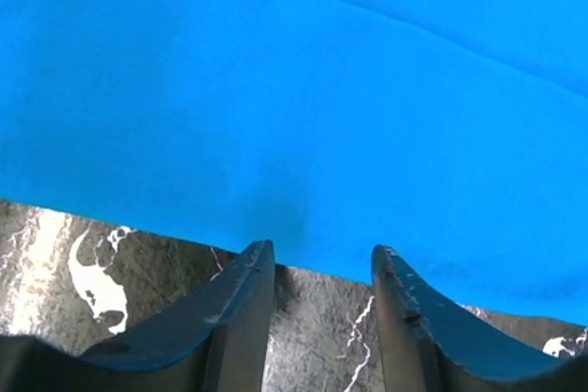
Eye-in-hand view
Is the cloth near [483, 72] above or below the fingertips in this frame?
above

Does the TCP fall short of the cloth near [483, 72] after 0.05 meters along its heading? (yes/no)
yes

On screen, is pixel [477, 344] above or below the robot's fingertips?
below

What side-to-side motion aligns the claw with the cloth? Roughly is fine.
right 0.07 meters

